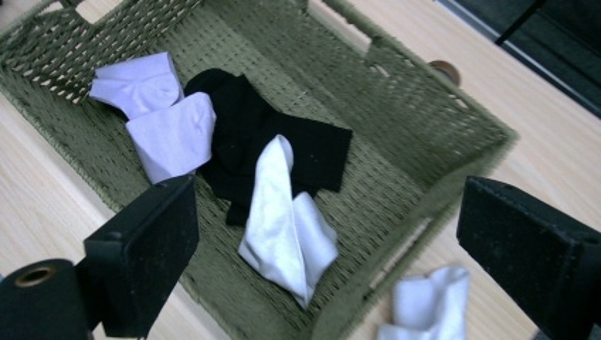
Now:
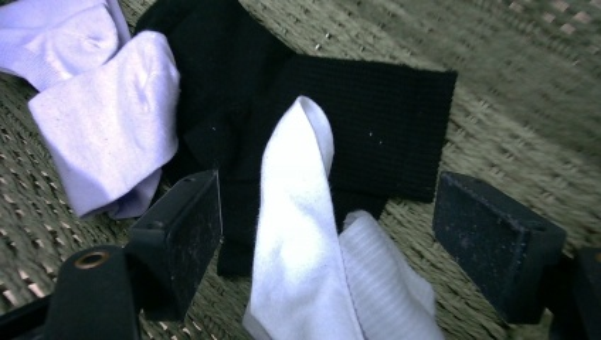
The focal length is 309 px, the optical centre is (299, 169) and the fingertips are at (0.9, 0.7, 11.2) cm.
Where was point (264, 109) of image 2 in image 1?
[258, 138]
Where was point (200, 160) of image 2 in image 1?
[223, 162]
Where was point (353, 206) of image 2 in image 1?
[301, 189]
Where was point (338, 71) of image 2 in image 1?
[297, 123]
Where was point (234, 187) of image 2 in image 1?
[239, 178]
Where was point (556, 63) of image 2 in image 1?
[400, 130]
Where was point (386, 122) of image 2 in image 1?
[319, 151]
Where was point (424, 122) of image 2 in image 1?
[337, 152]
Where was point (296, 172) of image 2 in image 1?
[274, 170]
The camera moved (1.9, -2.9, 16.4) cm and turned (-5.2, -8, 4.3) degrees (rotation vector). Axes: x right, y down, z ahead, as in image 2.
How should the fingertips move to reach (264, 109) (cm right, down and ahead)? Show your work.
In image 1: (258, 138)
Lens distortion: small
Corrected for the turn = (258, 138) rotated by (5.2, 8, -4.3) degrees = (298, 111)
Shift in x = 298 - 264 = 34 px
Pixels from centre = 298 - 299 = -1 px
Depth = (focal length * move right - pixels from centre * move ahead) / shift = (309 * 1.9 - (-1) * 16.4) / 34 = (587.1 - (-16.4)) / 34 = 603.5 / 34 = 17.8 cm
Right of the camera = (x - centre x) * depth / focal length = (264 - 299) * 17.8 / 309 = -2.0 cm
Down from the camera = (y - centre y) * depth / focal length = (109 - 169) * 17.8 / 309 = -3.5 cm
From the fingertips = (right, down, depth) - fingertips = (-2.0, -3.5, 17.8) - (0.9, 0.7, 11.2) = (-2.9, -4.2, 6.6) cm
If I closed now, would that point be between the fingertips? no
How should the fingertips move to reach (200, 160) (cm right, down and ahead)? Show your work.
In image 1: (223, 162)
Lens distortion: small
Corrected for the turn = (223, 162) rotated by (5.2, 8, -4.3) degrees = (266, 138)
Shift in x = 266 - 200 = 66 px
Pixels from centre = 266 - 299 = -33 px
Depth = (focal length * move right - pixels from centre * move ahead) / shift = (309 * 1.9 - (-33) * 16.4) / 66 = (587.1 - (-541.2)) / 66 = 1128.3 / 66 = 17.1 cm
Right of the camera = (x - centre x) * depth / focal length = (200 - 299) * 17.1 / 309 = -5.5 cm
Down from the camera = (y - centre y) * depth / focal length = (160 - 169) * 17.1 / 309 = -0.5 cm
From the fingertips = (right, down, depth) - fingertips = (-5.5, -0.5, 17.1) - (0.9, 0.7, 11.2) = (-6.4, -1.2, 5.9) cm
If I closed now, would that point be between the fingertips? no
